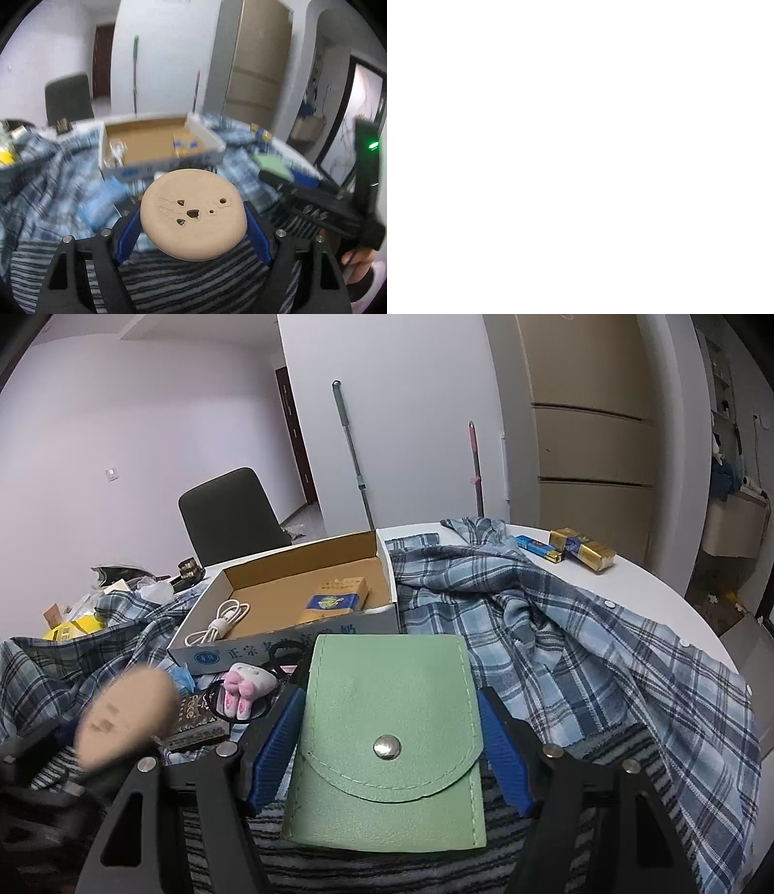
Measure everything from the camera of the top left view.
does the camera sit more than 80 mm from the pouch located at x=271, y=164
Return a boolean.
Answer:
true
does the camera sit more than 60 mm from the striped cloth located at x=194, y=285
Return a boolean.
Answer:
true
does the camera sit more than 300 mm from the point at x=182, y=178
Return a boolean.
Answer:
false
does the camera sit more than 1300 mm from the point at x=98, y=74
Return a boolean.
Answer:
true
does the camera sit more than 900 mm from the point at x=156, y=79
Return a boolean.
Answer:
true
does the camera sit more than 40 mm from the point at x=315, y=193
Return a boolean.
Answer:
true
